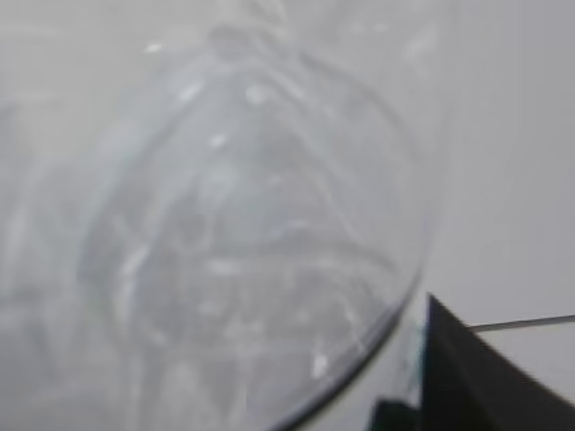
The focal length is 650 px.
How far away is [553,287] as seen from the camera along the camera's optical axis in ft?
1.110

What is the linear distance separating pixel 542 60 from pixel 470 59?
34 millimetres

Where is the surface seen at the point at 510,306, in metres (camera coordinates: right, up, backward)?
(0.113, -0.046, -0.345)

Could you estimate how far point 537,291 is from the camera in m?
0.341

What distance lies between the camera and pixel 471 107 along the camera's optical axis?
343 millimetres

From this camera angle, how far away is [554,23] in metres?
0.330

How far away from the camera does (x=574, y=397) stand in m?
0.340

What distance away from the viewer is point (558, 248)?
0.336 metres

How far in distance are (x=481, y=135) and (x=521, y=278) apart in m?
0.075

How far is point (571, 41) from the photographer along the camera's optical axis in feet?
1.077

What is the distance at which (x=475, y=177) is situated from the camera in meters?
0.346

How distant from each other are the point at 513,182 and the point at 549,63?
0.062 metres

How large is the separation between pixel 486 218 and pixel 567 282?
4.8 cm

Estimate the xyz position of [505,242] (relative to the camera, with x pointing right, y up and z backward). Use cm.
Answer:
(11.1, -1.3, -34.4)

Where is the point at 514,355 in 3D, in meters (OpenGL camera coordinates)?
(0.115, -0.071, -0.347)

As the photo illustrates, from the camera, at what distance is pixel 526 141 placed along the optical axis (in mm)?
338
